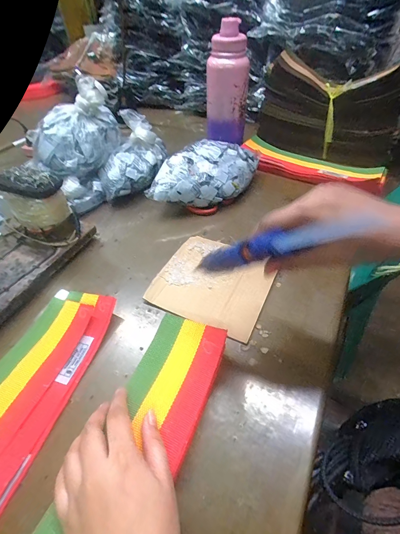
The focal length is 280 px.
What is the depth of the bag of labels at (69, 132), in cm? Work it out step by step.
Endpoints: (102, 85), (37, 162)
Real size ~ 19.2 cm
Apparent size = sqrt((102 - 37)**2 + (162 - 85)**2) = 101 px
Distance from the camera = focal length * real size / apparent size = 280 * 19.2 / 101 = 53.2 cm
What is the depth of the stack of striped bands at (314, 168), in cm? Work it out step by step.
Endpoints: (244, 147), (384, 181)
Real size ~ 31.3 cm
Apparent size = sqrt((384 - 244)**2 + (181 - 147)**2) = 144 px
Distance from the camera = focal length * real size / apparent size = 280 * 31.3 / 144 = 60.9 cm
